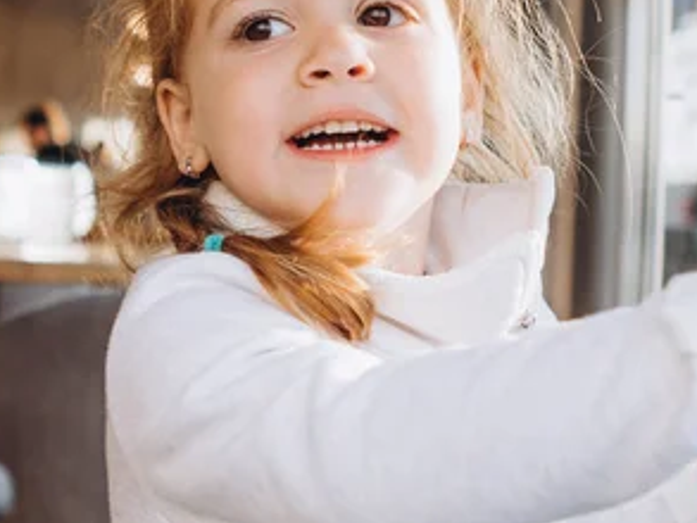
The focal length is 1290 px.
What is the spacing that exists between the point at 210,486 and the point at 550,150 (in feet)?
2.06

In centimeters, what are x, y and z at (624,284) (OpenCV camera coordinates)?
(26, 2, 120)

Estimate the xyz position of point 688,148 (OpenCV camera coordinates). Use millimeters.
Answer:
(299, -99, 1128)

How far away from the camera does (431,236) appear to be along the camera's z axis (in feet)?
3.34

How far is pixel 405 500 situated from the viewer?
1.83ft

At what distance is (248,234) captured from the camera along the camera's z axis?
89 cm

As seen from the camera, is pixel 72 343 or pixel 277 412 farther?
pixel 72 343

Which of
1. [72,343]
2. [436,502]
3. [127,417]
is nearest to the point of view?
[436,502]

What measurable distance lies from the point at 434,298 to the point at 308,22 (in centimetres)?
20

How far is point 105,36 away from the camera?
122 cm

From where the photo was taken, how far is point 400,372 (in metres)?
0.59

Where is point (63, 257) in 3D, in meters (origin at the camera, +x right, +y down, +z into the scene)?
(-0.51, -0.01, 2.30)

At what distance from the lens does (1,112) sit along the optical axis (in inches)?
521

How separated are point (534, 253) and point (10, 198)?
204 centimetres

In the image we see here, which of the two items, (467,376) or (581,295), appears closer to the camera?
(467,376)

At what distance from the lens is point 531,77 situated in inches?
44.9

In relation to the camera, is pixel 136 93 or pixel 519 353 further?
pixel 136 93

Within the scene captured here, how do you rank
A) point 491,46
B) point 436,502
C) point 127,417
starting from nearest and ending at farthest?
point 436,502 < point 127,417 < point 491,46

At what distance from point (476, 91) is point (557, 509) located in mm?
589

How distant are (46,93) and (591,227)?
504 inches

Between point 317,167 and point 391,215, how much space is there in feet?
0.21

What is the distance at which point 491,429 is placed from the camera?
0.54m

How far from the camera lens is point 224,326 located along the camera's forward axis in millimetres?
698
